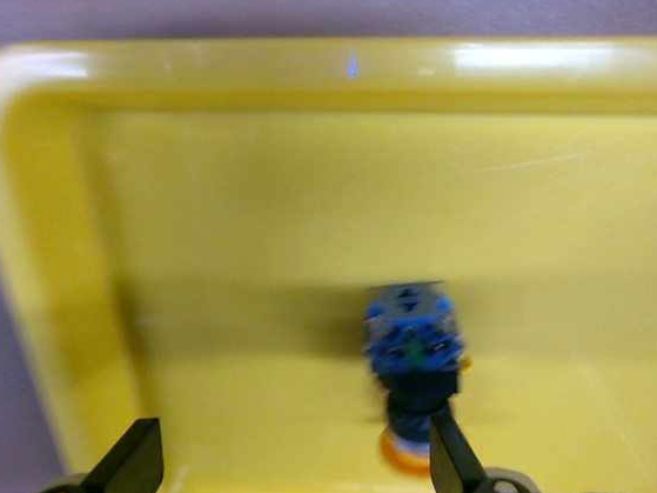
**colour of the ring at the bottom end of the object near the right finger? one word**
orange

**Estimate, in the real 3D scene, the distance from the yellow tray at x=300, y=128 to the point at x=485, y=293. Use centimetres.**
10.1 centimetres

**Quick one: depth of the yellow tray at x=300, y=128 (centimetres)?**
16.9 centimetres

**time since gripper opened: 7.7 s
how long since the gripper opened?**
The gripper opened 7.7 s ago.

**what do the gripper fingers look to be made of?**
black plastic, by the look of it

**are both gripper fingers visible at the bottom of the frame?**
yes, both are

